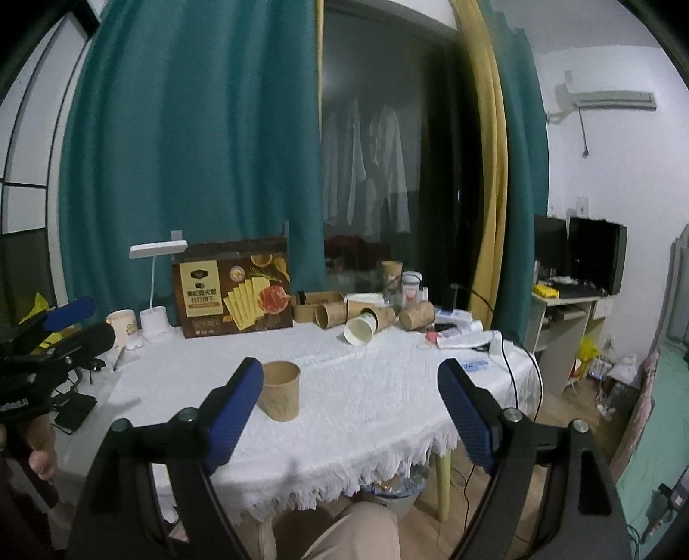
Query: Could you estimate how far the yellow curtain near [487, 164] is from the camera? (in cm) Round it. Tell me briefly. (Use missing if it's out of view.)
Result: Looks like 95 centimeters.
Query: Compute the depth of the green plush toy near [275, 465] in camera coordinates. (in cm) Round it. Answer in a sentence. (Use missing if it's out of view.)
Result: missing
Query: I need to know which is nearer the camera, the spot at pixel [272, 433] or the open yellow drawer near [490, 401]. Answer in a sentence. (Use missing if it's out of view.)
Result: missing
